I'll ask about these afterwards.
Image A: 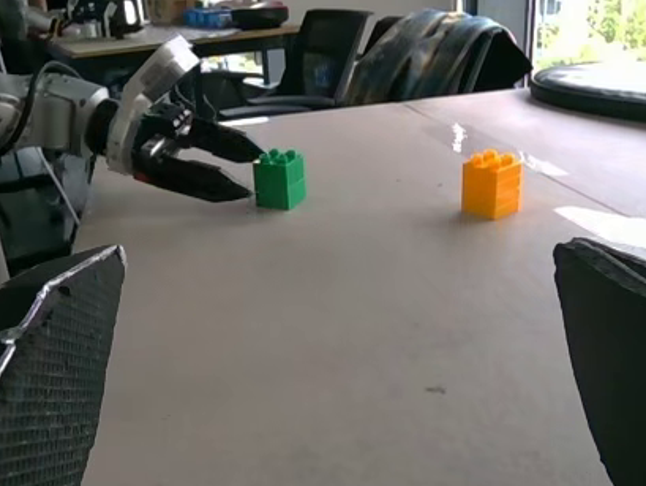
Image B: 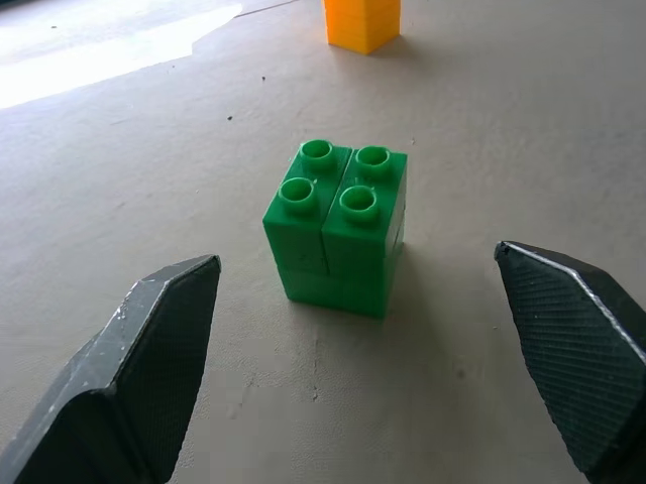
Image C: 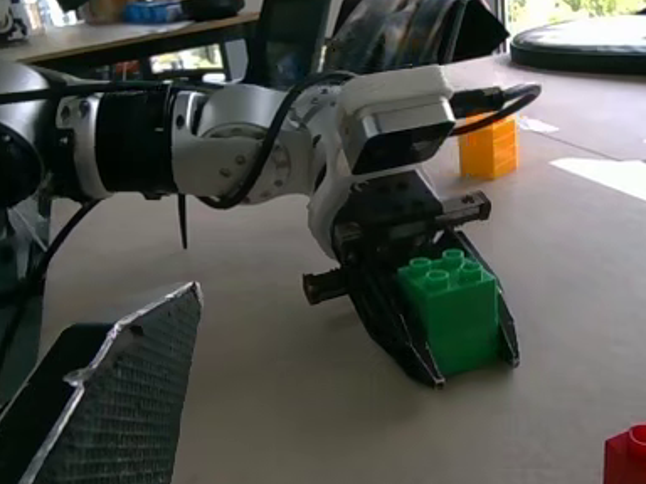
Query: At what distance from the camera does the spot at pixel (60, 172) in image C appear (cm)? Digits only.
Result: 37.2
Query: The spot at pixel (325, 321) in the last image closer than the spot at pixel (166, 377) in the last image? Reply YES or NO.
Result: NO
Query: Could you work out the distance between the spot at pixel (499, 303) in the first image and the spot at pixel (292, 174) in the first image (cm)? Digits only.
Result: 19.7
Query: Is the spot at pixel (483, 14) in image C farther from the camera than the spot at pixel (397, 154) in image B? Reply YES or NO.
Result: YES
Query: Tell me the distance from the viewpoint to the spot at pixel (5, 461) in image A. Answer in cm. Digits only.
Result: 6.2
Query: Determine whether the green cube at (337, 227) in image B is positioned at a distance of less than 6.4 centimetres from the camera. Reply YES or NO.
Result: NO
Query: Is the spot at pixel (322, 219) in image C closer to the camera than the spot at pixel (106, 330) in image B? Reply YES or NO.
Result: NO
